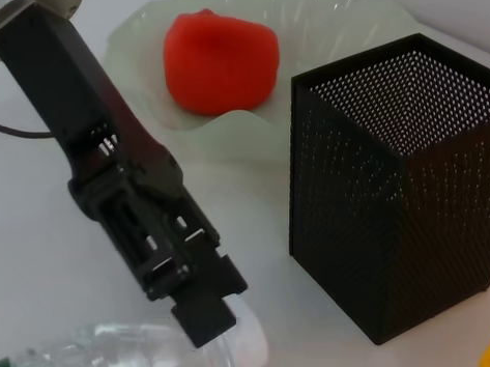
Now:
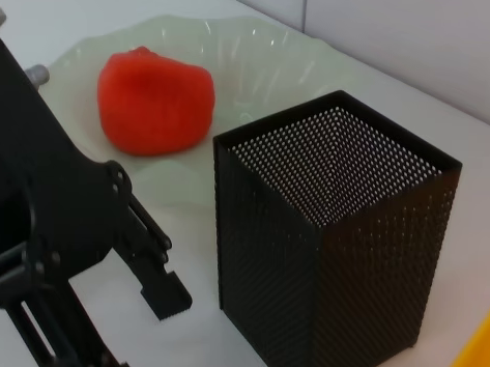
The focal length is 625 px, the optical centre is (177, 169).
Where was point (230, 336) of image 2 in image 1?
[301, 279]
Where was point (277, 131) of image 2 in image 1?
[354, 73]
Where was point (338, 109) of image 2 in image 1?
[415, 53]
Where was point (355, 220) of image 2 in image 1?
[439, 149]
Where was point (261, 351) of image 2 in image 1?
[333, 292]
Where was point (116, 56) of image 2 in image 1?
[182, 16]
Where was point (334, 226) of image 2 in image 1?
[418, 153]
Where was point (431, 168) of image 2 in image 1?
out of view
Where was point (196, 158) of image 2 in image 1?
[260, 116]
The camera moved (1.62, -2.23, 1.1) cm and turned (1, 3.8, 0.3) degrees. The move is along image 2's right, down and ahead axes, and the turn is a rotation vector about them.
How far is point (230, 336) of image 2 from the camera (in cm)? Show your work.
Same point in image 1: (301, 279)
Lens distortion: small
With the camera's turn undone = (301, 279) rotated by (-1, -3.8, -0.3) degrees = (259, 288)
Disparity in y = 288 - 336 = -48 px
Pixels from centre = 288 - 169 = 119 px
Depth = (focal length × move down - pixels from centre × move ahead) / disparity = (625 × (-2.23) - 119 × 1.1) / (-48) = (-1393.75 - 130.9) / (-48) = -1524.65 / (-48) = 31.8 cm
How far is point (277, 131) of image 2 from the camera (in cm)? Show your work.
Same point in image 1: (354, 73)
Lens distortion: small
With the camera's turn undone = (354, 73) rotated by (-1, -3.8, -0.3) degrees = (309, 85)
Disparity in y = 85 - 131 = -46 px
Pixels from centre = 85 - 169 = -84 px
Depth = (focal length × move down - pixels from centre × move ahead) / disparity = (625 × (-2.23) - (-84) × 1.1) / (-46) = (-1393.75 - (-92.4)) / (-46) = -1301.35 / (-46) = 28.3 cm
